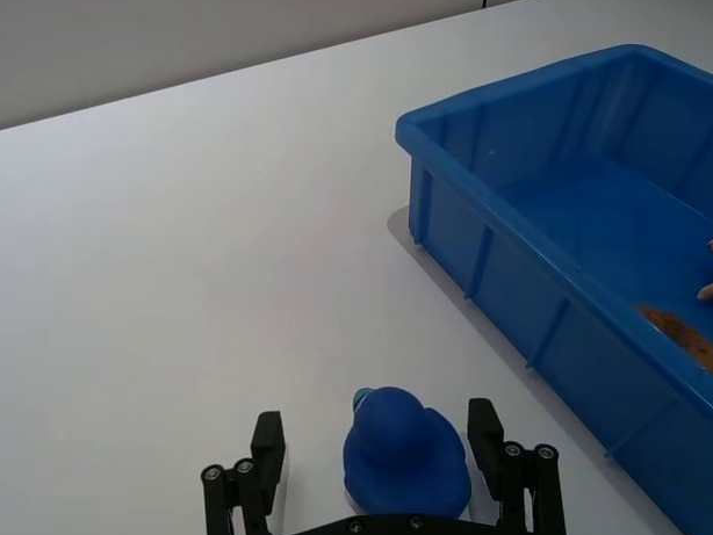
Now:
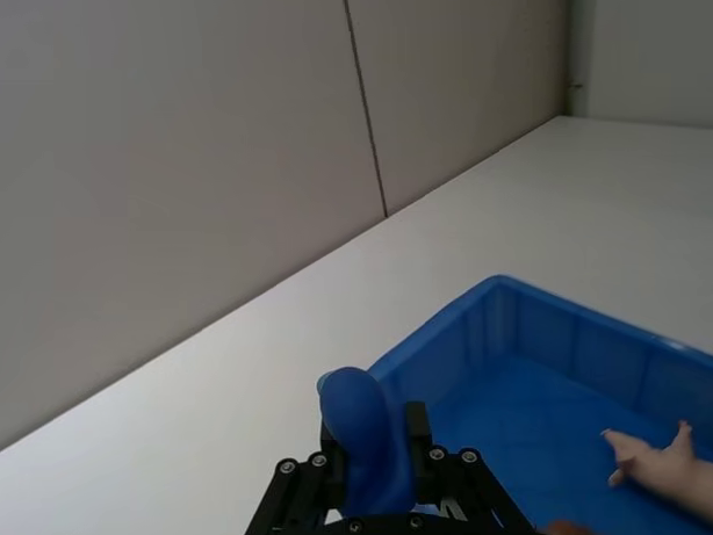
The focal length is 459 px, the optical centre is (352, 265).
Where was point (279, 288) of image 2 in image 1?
[341, 48]
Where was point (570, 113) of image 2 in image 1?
out of view
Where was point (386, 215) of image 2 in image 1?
[483, 5]
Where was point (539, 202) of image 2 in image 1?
[675, 29]
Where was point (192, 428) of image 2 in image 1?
[219, 150]
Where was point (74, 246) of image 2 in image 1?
out of view
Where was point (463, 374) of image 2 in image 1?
[549, 159]
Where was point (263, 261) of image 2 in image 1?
[330, 10]
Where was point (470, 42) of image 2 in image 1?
out of view
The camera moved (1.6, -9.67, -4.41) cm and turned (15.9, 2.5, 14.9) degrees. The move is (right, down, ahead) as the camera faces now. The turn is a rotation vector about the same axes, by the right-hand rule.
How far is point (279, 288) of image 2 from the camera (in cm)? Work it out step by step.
Same point in image 1: (341, 48)
Lens distortion: small
Without the rotation = (341, 48) rotated by (-15.9, -2.5, -14.9) degrees = (287, 199)
Shift in y = 199 - 288 = -89 px
Pixels from centre = 199 - 265 = -66 px
Depth = (focal length * move down - pixels from centre * move ahead) / shift = (459 * (-9.67) - (-66) * (-4.41)) / (-89) = (-4438.53 - 291.06) / (-89) = -4729.59 / (-89) = 53.1 cm
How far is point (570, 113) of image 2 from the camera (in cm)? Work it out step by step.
Same point in image 1: out of view, so can't triangulate
Depth ≈ 78.0 cm
